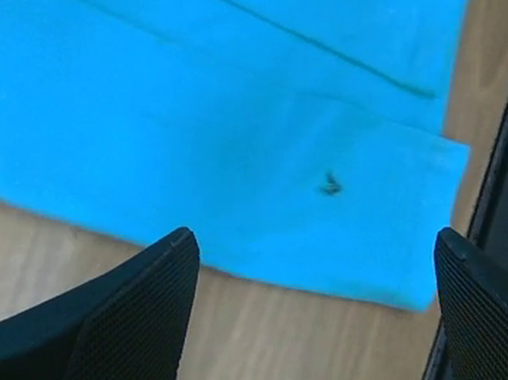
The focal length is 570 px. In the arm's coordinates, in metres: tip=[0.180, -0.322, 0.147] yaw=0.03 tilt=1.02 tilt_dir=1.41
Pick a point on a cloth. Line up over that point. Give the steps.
Cloth: pixel (108, 51)
Going straight down, the gripper lands at: (243, 236)
Error right in the picture: about -0.063 m
Error up in the picture: about 0.083 m
Picture right, in the arm's axes = (cos(yaw), sin(yaw)) = (cos(0.03), sin(0.03)) = (1.000, 0.030)
Picture up, in the arm's axes = (-sin(yaw), cos(yaw)) = (-0.030, 1.000)
Move = error right * picture right + error up * picture up = -0.063 * (1.000, 0.030) + 0.083 * (-0.030, 1.000) = (-0.065, 0.081) m
Goal = tip + move = (0.180, -0.322) + (-0.065, 0.081) = (0.115, -0.241) m
Length of the move = sqrt((-0.065)^2 + 0.081^2) = 0.104 m
Lined up before moving (within 0.02 m)? 0.104 >= 0.02, so no
